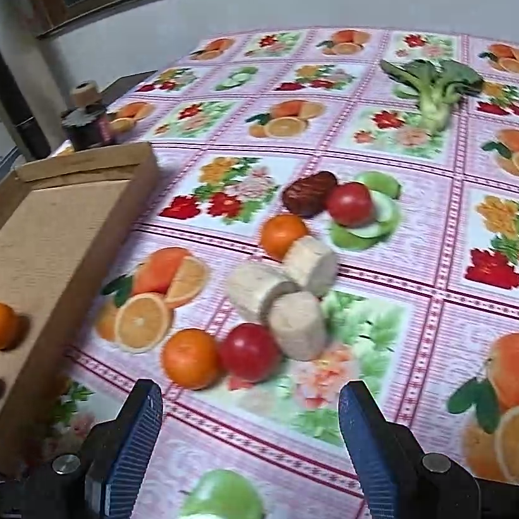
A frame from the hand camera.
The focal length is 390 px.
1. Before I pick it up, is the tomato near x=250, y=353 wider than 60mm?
No
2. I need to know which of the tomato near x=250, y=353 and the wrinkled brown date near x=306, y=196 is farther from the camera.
The wrinkled brown date
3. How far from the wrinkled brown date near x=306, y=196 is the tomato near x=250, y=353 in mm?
About 129mm
